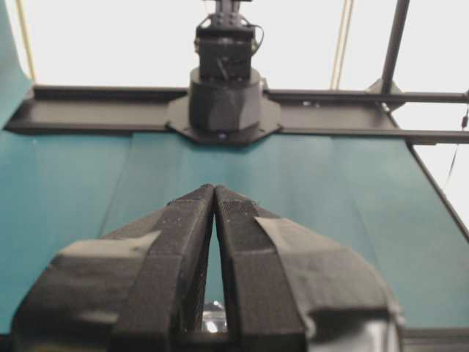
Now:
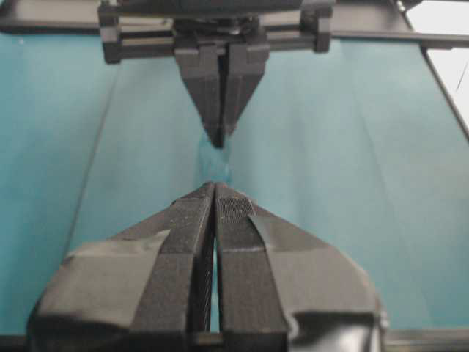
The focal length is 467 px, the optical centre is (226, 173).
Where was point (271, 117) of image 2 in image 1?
[268, 205]
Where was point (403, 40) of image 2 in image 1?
[390, 137]
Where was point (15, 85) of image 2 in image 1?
[25, 178]
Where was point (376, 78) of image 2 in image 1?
[366, 170]
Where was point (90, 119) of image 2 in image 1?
[94, 208]
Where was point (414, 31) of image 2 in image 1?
[400, 128]
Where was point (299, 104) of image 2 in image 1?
[294, 193]
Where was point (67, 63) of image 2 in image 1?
[75, 159]
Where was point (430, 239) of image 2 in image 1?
[429, 318]
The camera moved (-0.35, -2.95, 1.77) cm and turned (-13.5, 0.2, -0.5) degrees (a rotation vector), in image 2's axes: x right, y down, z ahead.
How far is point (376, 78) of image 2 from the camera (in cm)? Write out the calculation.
Match in image 1: (366, 170)
Lens distortion: small
Without the rotation = (366, 170) rotated by (13.5, -0.2, 0.5) degrees = (369, 59)
Parallax in y = 59 - 78 = -19 px
Pixels from centre = 59 - 173 = -114 px
Depth = (focal length × move down - pixels from centre × move ahead) / parallax = (467 × (-2.95) - (-114) × 1.77) / (-19) = (-1377.65 - (-201.78)) / (-19) = -1175.87 / (-19) = 61.9 cm
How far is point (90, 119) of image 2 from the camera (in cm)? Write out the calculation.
Match in image 1: (94, 208)
Lens distortion: small
Without the rotation = (94, 208) rotated by (13.5, -0.2, 0.5) degrees = (91, 96)
Parallax in y = 96 - 119 = -23 px
Pixels from centre = 96 - 173 = -77 px
Depth = (focal length × move down - pixels from centre × move ahead) / parallax = (467 × (-2.95) - (-77) × 1.77) / (-23) = (-1377.65 - (-136.29)) / (-23) = -1241.36 / (-23) = 54.0 cm
